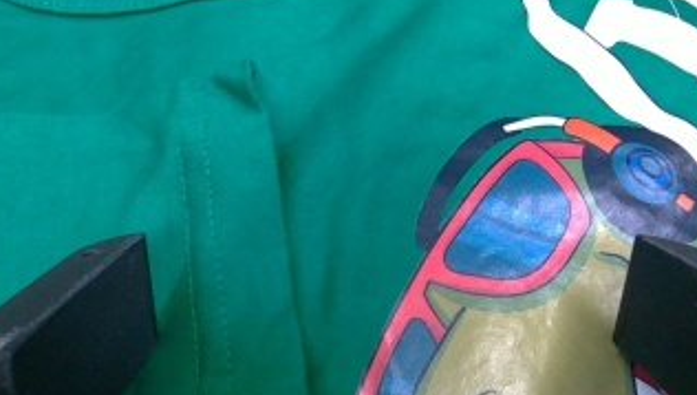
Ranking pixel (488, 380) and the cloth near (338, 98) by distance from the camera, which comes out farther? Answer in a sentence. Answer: The cloth near (338, 98) is the more distant one.
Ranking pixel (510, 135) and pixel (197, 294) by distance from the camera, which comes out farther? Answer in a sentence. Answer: Pixel (510, 135) is the more distant one.
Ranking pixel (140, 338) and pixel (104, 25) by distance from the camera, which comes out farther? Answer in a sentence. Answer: Pixel (104, 25) is the more distant one.
